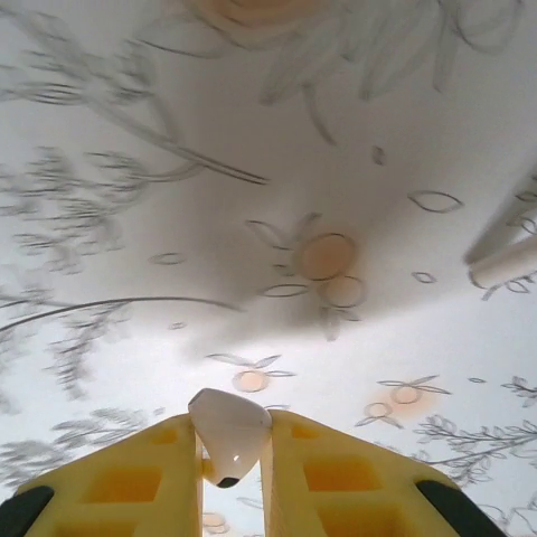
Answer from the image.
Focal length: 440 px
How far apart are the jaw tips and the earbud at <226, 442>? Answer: 1.6 centimeters
